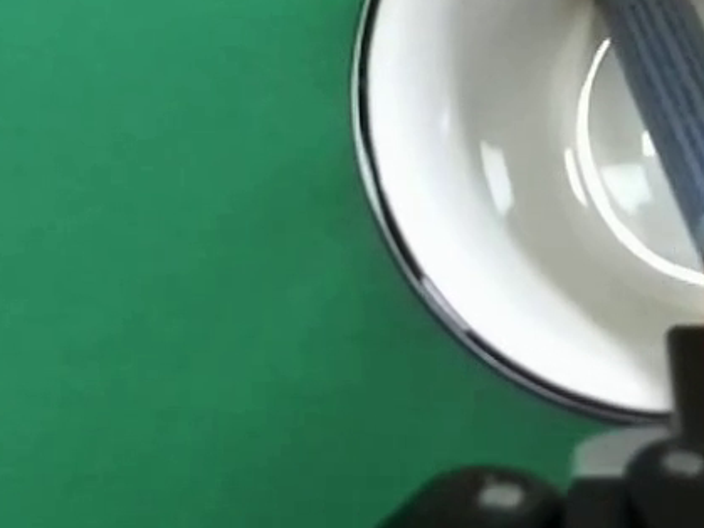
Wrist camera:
Report the depth value at pixel x=590, y=152.
21.8 centimeters
What's the distance from my viewpoint to pixel x=514, y=424?
28.2 centimeters
What's the distance from my viewpoint to pixel x=551, y=217?
20.7 centimeters
Estimate the distance between the camera and pixel x=131, y=152.
32.2 centimeters
